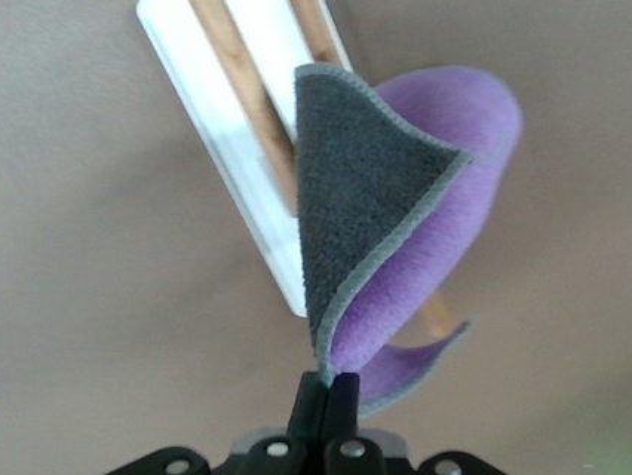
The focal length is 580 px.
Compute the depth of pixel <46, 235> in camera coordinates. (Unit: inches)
15.0
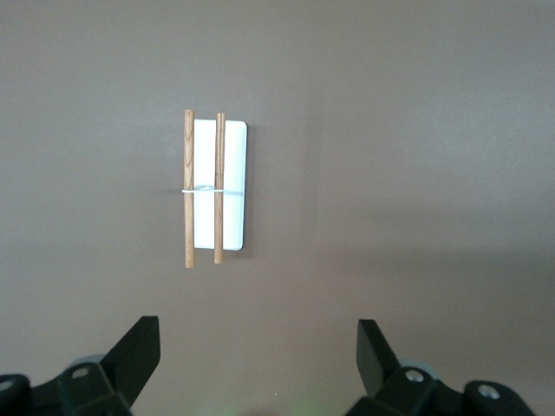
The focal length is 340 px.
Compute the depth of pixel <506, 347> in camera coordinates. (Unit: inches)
25.3
